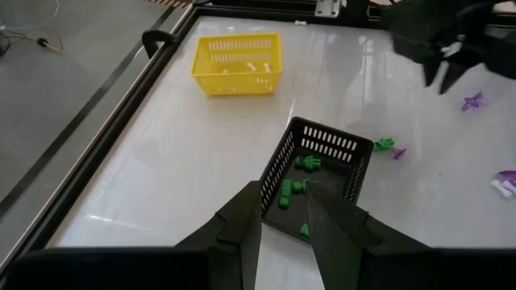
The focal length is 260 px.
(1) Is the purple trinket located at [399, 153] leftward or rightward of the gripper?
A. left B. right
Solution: B
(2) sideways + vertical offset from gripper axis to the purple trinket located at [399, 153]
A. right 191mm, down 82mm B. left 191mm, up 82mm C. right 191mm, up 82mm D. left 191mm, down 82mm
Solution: A
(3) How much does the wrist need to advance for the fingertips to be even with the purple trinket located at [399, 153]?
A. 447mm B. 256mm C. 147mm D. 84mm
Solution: B
